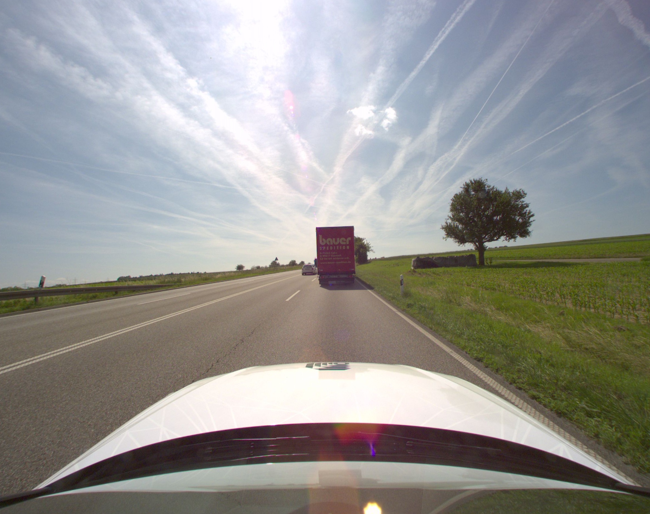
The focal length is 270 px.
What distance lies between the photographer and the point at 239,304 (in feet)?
33.3

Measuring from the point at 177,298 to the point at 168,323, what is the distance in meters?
6.61

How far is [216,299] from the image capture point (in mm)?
11891

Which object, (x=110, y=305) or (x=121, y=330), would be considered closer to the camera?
(x=121, y=330)

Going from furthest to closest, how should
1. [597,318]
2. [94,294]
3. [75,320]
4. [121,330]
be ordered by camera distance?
[94,294] → [75,320] → [597,318] → [121,330]

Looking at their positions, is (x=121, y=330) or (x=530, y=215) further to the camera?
(x=530, y=215)

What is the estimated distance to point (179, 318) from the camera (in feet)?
25.8

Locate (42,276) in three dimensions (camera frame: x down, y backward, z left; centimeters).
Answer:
(83, -1116, 1188)

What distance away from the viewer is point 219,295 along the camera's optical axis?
542 inches

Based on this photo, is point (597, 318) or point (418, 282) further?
point (418, 282)

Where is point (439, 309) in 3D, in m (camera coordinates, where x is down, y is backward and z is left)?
(1.53, -7.84, -3.36)

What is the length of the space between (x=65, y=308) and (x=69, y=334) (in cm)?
683

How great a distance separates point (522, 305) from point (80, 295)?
19225 millimetres

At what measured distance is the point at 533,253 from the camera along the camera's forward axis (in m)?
50.1

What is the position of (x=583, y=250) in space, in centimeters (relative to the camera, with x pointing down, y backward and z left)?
(-106, -4557, -4400)

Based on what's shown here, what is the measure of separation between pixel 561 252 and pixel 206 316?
194 ft

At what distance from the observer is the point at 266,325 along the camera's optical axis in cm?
663

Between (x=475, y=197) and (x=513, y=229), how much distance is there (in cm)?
663

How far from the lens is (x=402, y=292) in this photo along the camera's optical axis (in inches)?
456

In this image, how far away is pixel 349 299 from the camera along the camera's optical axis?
11034 mm

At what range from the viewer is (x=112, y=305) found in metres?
11.5

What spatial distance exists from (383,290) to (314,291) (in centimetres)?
368

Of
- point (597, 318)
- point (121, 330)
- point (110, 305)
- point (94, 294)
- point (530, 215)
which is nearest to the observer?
point (121, 330)
